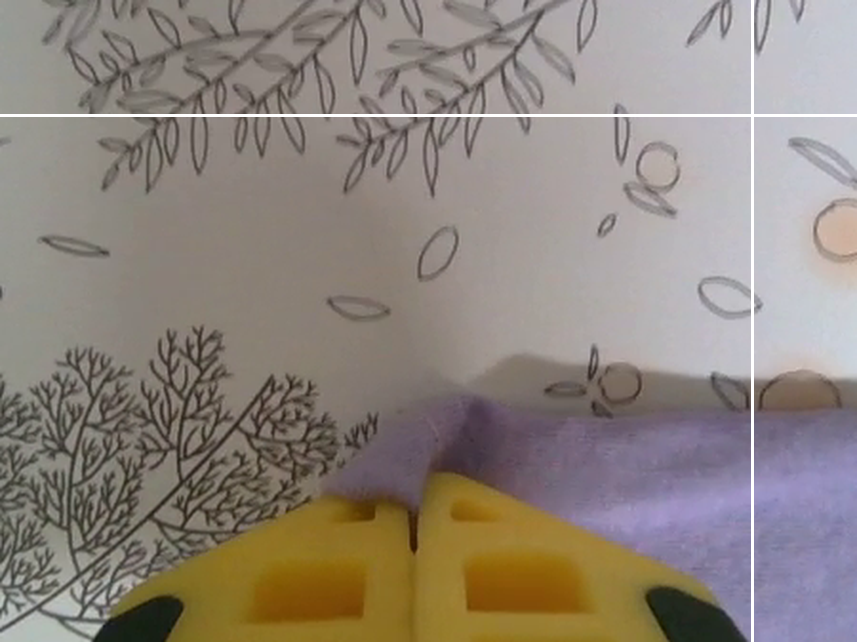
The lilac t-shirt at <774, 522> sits 4.7 cm from the gripper's fingertips.
